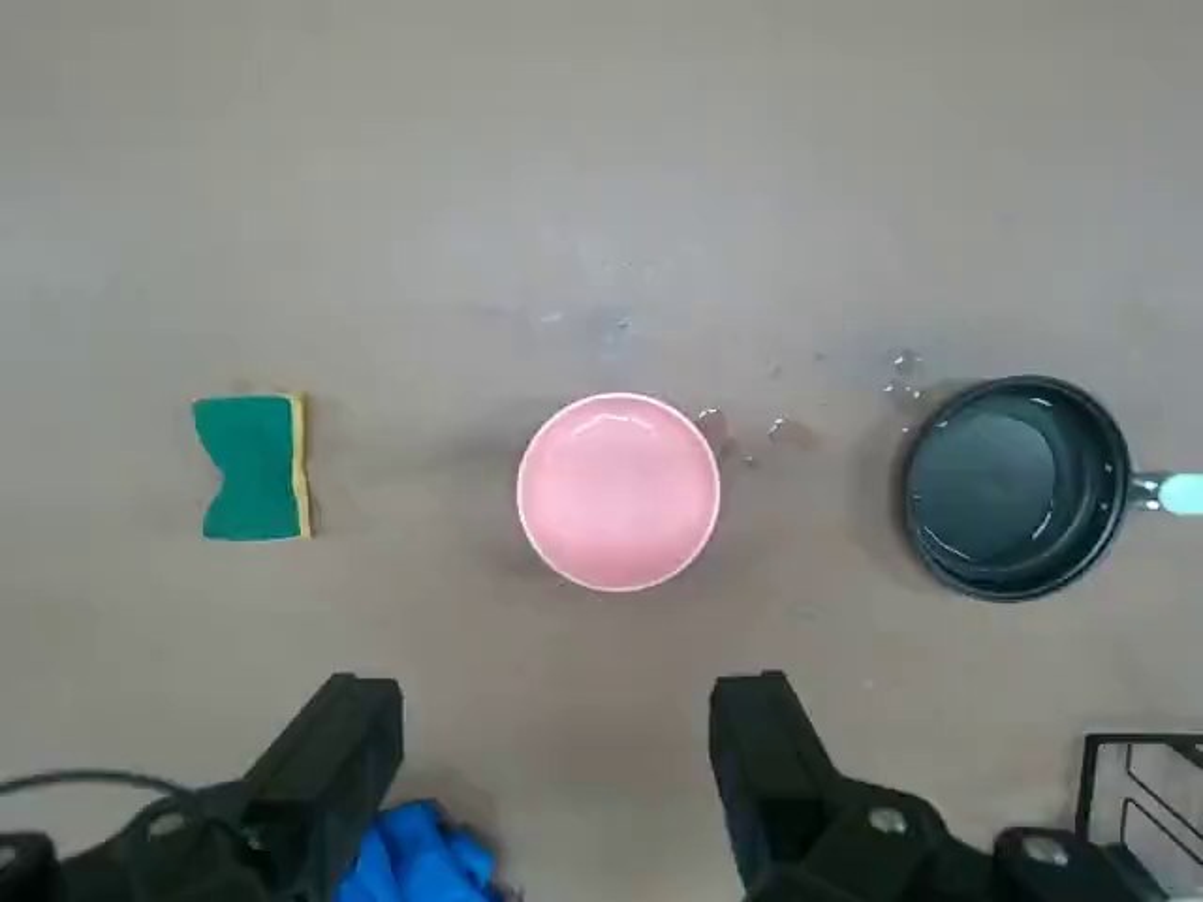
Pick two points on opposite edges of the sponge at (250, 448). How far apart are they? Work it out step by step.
True span ≈ 10.4 cm
Opposite edges: (249, 395), (254, 539)
Span in the image = sqrt((254 - 249)^2 + (539 - 395)^2) = 144 px
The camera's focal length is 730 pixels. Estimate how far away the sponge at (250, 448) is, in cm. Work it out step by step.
Distance = focal length * true span / span in the image = 730 * 10.4 / 144 = 52.7 cm
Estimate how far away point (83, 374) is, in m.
0.524
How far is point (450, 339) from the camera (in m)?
0.522
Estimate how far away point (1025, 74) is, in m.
0.498
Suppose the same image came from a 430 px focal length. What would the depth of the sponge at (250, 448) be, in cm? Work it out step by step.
Distance = focal length * true span / span in the image = 430 * 10.4 / 144 = 31.1 cm
